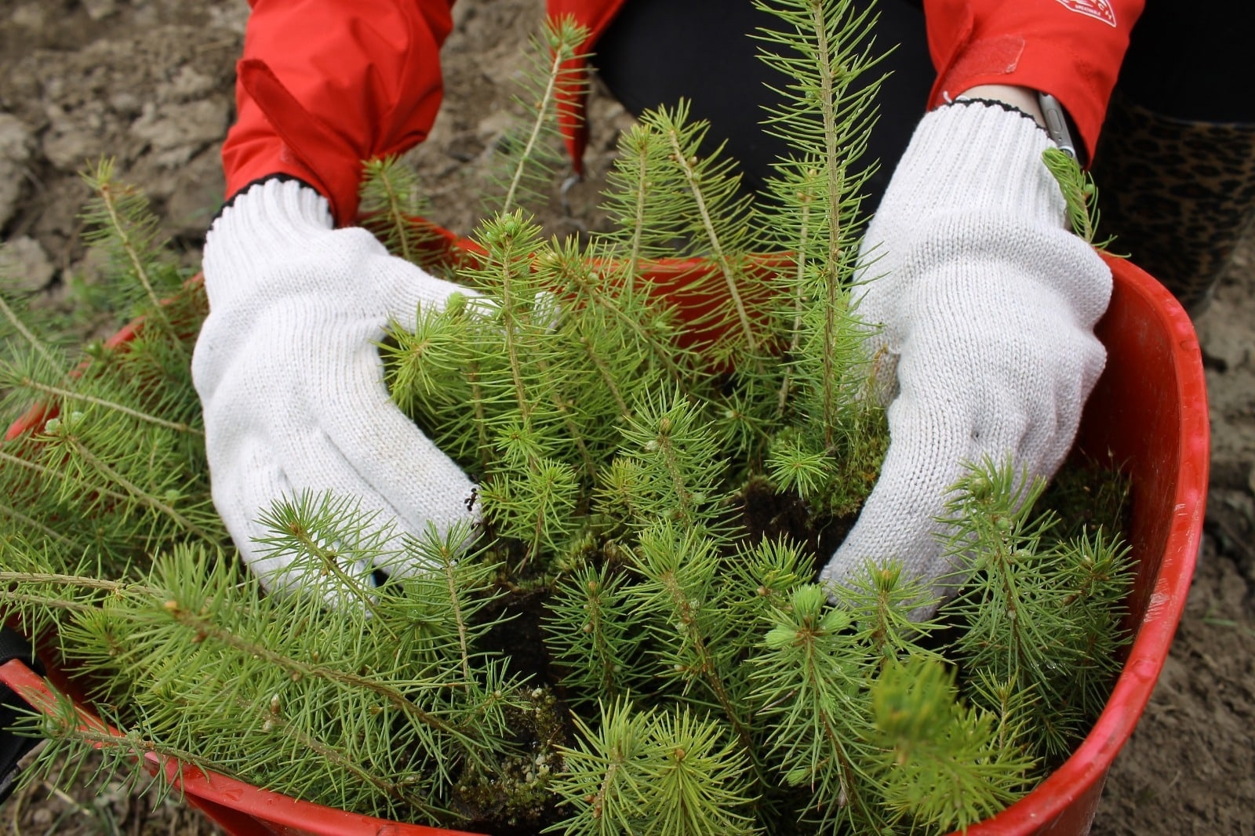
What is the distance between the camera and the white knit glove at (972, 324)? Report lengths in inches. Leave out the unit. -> 18.5
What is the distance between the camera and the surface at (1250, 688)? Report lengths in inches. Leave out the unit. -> 25.9
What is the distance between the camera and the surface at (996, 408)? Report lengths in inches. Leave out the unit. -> 18.3
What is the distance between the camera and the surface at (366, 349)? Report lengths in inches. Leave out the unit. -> 21.0
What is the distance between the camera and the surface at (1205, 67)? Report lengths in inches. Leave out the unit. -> 25.7
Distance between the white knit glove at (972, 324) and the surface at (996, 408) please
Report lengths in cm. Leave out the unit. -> 3.2
